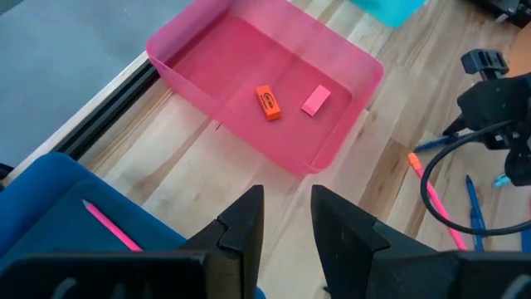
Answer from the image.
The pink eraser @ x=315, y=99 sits 302 mm from the gripper's fingertips.
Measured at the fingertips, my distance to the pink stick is 266 mm.
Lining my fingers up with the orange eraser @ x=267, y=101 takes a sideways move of 11 mm to the left.
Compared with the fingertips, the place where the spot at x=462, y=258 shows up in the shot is lower.
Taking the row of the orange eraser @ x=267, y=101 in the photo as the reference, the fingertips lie below it.
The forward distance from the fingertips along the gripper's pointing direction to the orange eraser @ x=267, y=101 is 278 mm.
